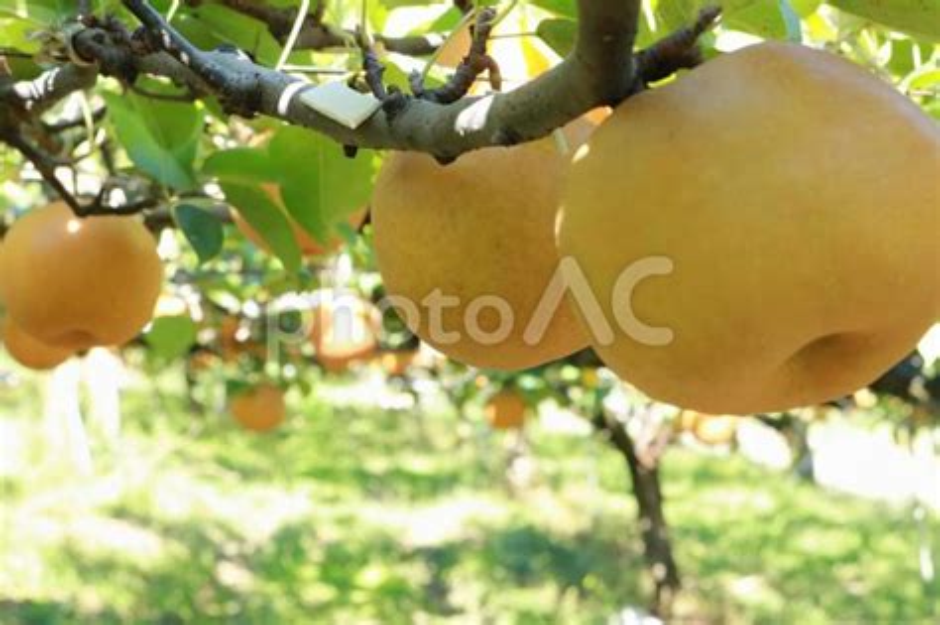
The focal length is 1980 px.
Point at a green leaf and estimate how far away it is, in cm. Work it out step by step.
Location: (320, 179)
Edge pixels: (278, 131), (350, 213)
Span in pixels = √((350 - 278)² + (213 - 131)²) = 109 px
Physical span ≈ 6.3 cm
Distance = focal length × physical span / span in pixels = 1980 × 6.3 / 109 = 114.4 cm
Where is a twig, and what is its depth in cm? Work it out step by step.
Location: (467, 66)
Edge pixels: (435, 100), (496, 16)
Span in pixels = √((496 - 435)² + (100 - 16)²) = 104 px
Physical span ≈ 4.1 cm
Distance = focal length × physical span / span in pixels = 1980 × 4.1 / 104 = 78.1 cm
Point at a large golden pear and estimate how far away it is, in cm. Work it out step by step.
Location: (476, 250)
Edge pixels: (457, 161), (504, 368)
Span in pixels = √((504 - 457)² + (368 - 161)²) = 212 px
Physical span ≈ 8.9 cm
Distance = focal length × physical span / span in pixels = 1980 × 8.9 / 212 = 83.1 cm
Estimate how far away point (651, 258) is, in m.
0.677
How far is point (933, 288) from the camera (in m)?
0.685
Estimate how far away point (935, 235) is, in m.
0.679
